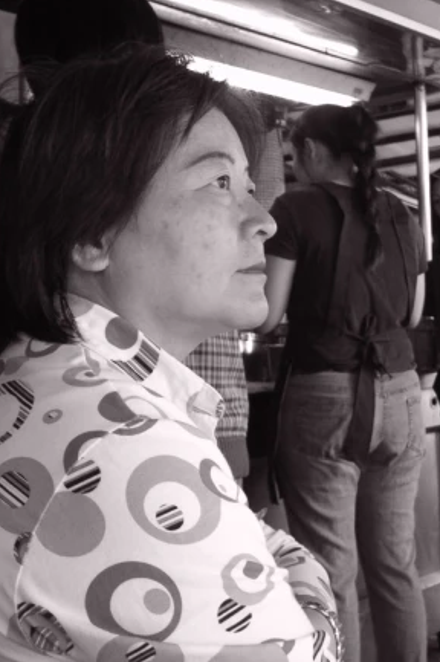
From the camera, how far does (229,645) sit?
77 centimetres

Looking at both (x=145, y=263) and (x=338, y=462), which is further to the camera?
(x=338, y=462)

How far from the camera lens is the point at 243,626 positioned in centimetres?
77

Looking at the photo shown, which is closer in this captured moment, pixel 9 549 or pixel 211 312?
pixel 9 549

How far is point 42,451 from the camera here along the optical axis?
80cm

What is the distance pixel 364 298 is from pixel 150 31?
1.09 metres

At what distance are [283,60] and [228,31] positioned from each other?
1.47 feet

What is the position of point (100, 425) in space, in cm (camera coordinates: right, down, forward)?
(-10, 8, 80)

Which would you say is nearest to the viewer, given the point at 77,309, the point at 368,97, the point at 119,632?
the point at 119,632

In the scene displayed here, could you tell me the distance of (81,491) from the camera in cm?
77

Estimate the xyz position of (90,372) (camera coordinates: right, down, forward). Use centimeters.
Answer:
(-11, 4, 87)

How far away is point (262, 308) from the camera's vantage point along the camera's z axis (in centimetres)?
108

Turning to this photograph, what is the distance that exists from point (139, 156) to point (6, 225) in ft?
0.52

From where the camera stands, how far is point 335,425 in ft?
8.95

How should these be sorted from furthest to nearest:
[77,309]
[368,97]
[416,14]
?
[368,97] > [416,14] > [77,309]

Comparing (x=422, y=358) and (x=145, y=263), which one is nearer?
(x=145, y=263)

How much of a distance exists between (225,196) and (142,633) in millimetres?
466

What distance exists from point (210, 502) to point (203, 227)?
1.06 feet

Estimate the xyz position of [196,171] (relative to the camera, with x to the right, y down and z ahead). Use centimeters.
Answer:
(-2, -17, 101)

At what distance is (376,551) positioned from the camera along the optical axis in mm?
2844

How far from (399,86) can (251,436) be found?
88.6 inches

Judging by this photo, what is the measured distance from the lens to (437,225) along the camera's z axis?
3.66 metres

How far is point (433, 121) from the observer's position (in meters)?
11.6
